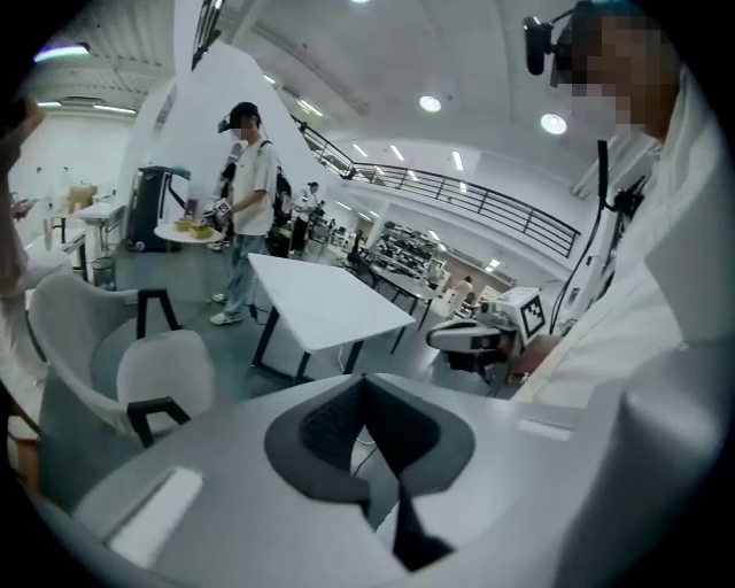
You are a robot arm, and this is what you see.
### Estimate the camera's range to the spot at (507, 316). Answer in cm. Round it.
Looks like 22 cm.

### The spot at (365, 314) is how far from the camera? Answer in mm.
The depth is 751 mm.

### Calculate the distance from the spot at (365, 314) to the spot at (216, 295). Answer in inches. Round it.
Somewhere around 60 in.

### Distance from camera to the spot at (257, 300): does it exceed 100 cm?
yep

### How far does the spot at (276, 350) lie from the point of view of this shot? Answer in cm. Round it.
Roughly 123 cm from the viewpoint.

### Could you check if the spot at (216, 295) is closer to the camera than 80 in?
yep

